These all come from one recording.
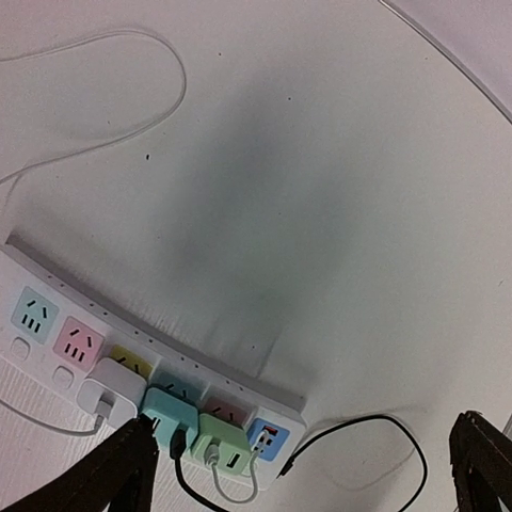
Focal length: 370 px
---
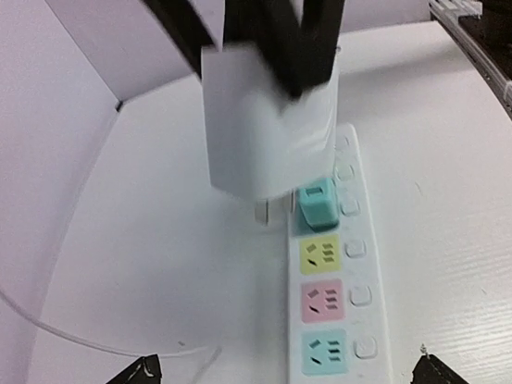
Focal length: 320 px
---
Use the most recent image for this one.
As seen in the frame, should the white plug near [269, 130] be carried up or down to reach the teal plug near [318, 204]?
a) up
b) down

b

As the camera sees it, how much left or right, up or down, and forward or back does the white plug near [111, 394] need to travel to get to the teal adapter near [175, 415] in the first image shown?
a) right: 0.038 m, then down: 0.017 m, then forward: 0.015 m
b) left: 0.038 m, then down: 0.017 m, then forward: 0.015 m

a

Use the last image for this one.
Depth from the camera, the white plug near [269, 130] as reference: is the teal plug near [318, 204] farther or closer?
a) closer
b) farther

b

